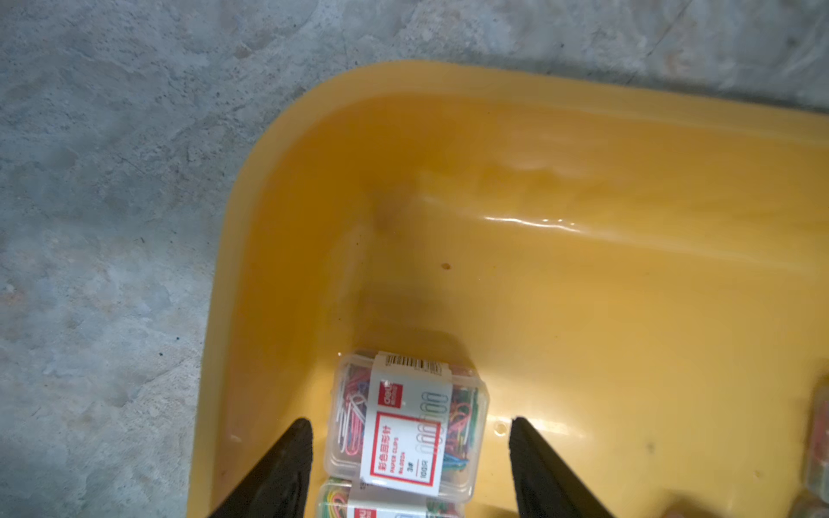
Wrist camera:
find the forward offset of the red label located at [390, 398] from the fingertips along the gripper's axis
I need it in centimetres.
2.4 cm
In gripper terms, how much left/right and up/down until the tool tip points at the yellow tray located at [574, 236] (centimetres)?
right: 8.0 cm / up: 3.6 cm
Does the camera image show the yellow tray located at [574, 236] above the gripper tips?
yes
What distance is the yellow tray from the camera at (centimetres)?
14.0 cm
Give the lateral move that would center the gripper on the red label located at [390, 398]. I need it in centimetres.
left: 0.8 cm
